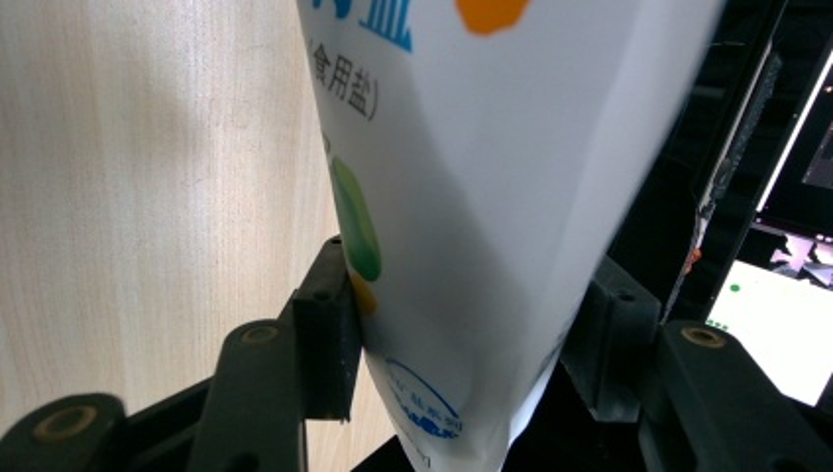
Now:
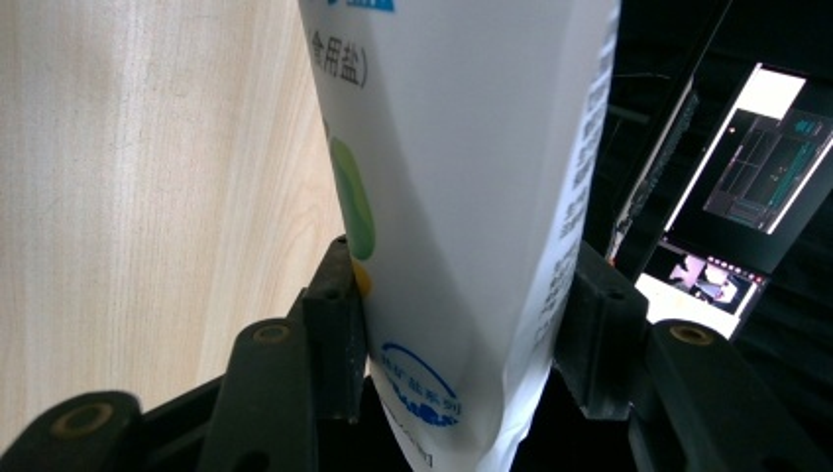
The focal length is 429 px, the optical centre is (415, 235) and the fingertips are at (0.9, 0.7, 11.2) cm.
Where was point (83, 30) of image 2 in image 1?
[149, 76]
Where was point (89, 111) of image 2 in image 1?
[161, 152]
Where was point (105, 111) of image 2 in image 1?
[174, 150]
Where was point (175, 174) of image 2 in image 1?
[244, 205]
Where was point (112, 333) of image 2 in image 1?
[200, 366]
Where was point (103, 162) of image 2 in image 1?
[177, 200]
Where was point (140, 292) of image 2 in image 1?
[222, 324]
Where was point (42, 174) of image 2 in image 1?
[125, 218]
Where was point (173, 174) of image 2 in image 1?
[242, 205]
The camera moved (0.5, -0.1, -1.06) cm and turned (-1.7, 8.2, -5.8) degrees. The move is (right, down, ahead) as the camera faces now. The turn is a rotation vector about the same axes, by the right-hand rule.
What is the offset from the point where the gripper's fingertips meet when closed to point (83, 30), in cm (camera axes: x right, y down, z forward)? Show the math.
Match in image 1: (149, 76)
Lens distortion: small
Without the rotation = (149, 76) rotated by (1.7, -8.2, 5.8) degrees = (72, 11)
Disparity in y = 11 - 30 = -19 px
Pixels from centre = 11 - 235 = -224 px
Depth = (focal length · move down - pixels from centre · move ahead) / disparity = (429 · (-0.1) - (-224) · (-1.06)) / (-19) = (-42.9 - 237.44) / (-19) = -280.34 / (-19) = 14.8 cm
Right of the camera = (x - centre x) · depth / focal length = (83 - 415) · 14.8 / 429 = -11.5 cm
Down from the camera = (y - centre y) · depth / focal length = (30 - 235) · 14.8 / 429 = -7.1 cm
From the fingertips = (right, down, depth) - fingertips = (-11.5, -7.1, 14.8) - (0.9, 0.7, 11.2) = (-12.4, -7.8, 3.6) cm
Would closing now pinch that exact spot? no
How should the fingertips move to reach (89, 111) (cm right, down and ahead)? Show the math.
Match in image 1: (161, 152)
Lens distortion: small
Without the rotation = (161, 152) rotated by (1.7, -8.2, 5.8) degrees = (79, 98)
Disparity in y = 98 - 111 = -13 px
Pixels from centre = 98 - 235 = -137 px
Depth = (focal length · move down - pixels from centre · move ahead) / disparity = (429 · (-0.1) - (-137) · (-1.06)) / (-13) = (-42.9 - 145.22) / (-13) = -188.12 / (-13) = 14.5 cm
Right of the camera ≈ -11.2 cm
Down from the camera ≈ -4.3 cm
From the fingertips = (right, down, depth) - fingertips = (-11.2, -4.3, 14.5) - (0.9, 0.7, 11.2) = (-12.1, -5.0, 3.3) cm
Would closing now pinch that exact spot? no
